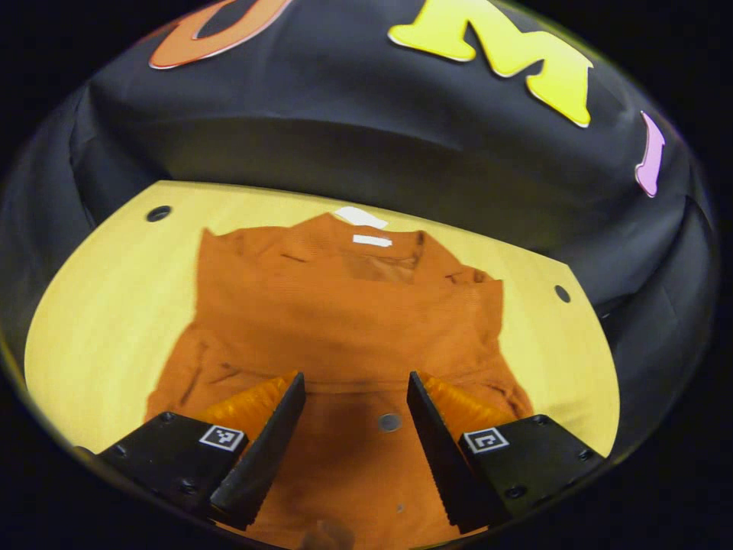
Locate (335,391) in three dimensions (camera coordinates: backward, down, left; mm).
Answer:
(-198, 120, 28)

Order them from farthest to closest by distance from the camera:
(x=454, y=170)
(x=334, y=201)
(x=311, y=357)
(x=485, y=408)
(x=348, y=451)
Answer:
1. (x=334, y=201)
2. (x=454, y=170)
3. (x=311, y=357)
4. (x=348, y=451)
5. (x=485, y=408)

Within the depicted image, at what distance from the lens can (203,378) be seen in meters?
0.172

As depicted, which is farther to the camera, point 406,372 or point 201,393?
point 406,372

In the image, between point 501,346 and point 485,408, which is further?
point 501,346

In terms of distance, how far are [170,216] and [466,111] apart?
1.641ft

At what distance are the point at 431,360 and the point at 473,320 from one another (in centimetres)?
9.6

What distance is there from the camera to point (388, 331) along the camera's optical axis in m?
0.266

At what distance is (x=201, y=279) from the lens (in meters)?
0.244

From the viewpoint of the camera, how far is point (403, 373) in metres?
0.229

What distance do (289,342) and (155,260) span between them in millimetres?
258

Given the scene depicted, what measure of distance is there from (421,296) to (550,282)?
0.352 meters

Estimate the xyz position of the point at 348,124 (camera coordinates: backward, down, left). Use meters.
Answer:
(-0.282, -0.239, 0.024)

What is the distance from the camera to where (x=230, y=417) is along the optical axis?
7.9cm

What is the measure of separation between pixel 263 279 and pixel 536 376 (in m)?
0.398

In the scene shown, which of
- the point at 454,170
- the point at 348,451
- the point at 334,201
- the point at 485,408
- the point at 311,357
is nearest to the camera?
the point at 485,408

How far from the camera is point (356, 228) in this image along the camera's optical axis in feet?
1.221

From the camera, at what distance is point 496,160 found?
276 mm

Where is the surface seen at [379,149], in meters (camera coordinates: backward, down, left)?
(-0.315, -0.210, -0.019)

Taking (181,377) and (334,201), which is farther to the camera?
(334,201)

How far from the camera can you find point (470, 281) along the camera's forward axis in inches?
13.53

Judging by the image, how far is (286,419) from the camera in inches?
3.91

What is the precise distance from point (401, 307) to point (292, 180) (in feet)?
1.066
